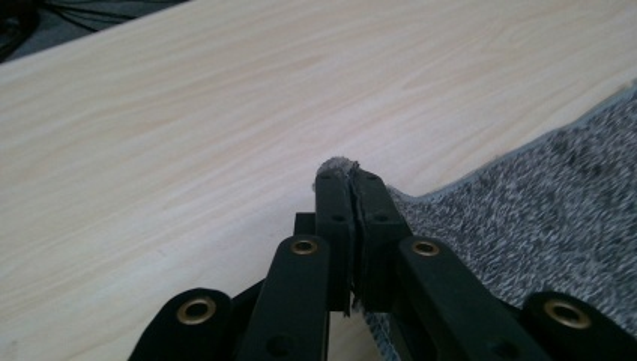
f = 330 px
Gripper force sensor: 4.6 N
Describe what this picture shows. A black gripper is pinching the corner of a speckled grey cloth lying on a pale wood-grain table, with some dark cables in the top left corner.
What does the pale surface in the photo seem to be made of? It seems to be made of light wood or a wood-look laminate.
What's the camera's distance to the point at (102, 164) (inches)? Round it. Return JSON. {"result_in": 8}
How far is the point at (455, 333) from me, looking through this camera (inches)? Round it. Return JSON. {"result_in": 2}
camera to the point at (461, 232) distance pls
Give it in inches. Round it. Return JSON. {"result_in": 7}
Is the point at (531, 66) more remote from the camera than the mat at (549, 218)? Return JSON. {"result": true}
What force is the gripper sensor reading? The gripper force sensor reads 4.6 N.
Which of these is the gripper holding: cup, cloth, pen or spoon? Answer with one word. Cloth
